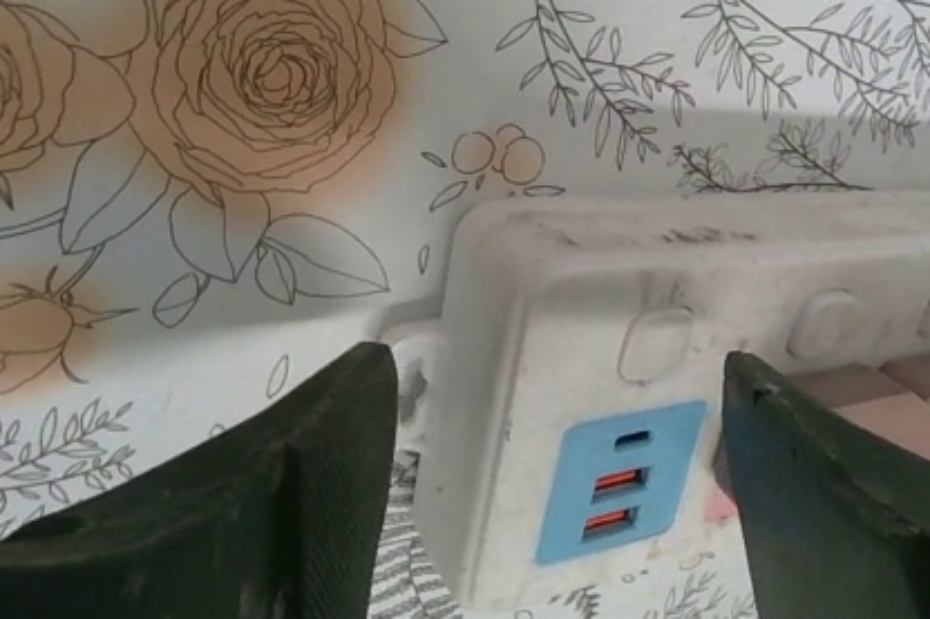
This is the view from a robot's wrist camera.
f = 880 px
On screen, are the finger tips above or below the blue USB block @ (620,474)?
Above
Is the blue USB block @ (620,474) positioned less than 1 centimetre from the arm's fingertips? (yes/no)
No
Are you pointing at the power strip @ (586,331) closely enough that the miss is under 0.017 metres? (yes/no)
Yes
